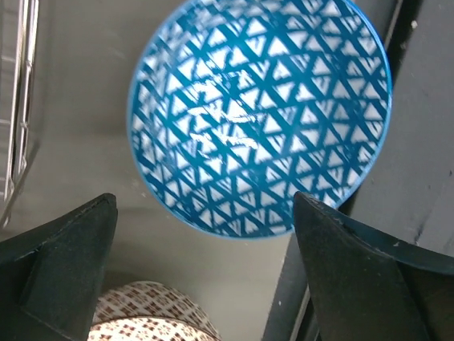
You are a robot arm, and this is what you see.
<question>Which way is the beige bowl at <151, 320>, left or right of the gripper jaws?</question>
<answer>Left</answer>
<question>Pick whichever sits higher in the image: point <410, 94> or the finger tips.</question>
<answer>Point <410, 94></answer>
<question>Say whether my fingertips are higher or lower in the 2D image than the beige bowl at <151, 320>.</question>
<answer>Higher</answer>
